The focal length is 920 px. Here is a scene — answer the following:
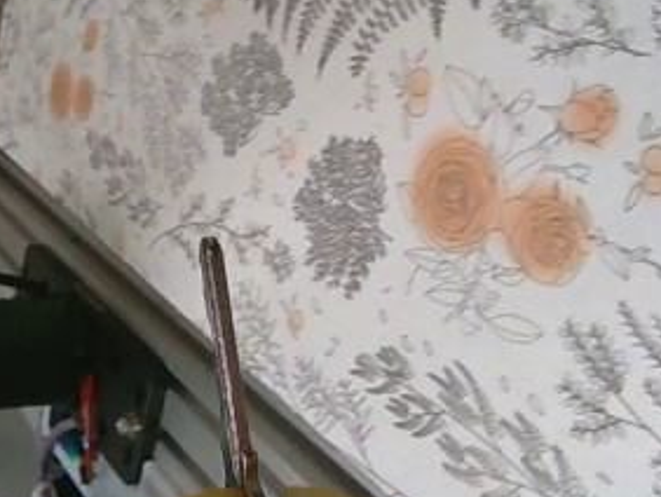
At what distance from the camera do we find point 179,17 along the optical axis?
465mm

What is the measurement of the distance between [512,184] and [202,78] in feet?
0.66

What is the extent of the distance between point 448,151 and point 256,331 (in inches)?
5.40

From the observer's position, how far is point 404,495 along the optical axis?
0.33 meters

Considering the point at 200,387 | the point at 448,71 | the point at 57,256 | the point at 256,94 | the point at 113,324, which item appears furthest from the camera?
the point at 57,256

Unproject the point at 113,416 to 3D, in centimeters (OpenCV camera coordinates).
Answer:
(-11.9, 9.1, 49.8)

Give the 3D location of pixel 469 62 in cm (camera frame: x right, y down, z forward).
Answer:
(4.6, -6.3, 31.0)

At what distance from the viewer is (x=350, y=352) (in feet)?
1.17

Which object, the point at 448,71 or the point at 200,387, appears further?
the point at 200,387

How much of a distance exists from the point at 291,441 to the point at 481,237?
0.14 m

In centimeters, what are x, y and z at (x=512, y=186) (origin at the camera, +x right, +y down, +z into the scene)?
(5.7, -2.0, 29.6)

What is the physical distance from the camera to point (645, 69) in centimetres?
25.9

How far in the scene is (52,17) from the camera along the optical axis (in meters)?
0.60

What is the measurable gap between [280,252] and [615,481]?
0.569 feet

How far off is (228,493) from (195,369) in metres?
0.37

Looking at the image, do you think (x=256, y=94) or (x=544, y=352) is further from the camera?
(x=256, y=94)

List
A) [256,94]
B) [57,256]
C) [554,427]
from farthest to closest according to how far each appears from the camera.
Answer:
[57,256]
[256,94]
[554,427]

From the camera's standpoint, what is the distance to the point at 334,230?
365 millimetres

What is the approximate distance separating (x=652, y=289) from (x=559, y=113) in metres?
0.06

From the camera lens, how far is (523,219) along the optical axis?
293mm

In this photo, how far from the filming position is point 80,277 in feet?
1.81

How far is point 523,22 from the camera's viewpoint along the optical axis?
0.958ft

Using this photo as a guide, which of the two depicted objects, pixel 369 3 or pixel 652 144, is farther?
pixel 369 3
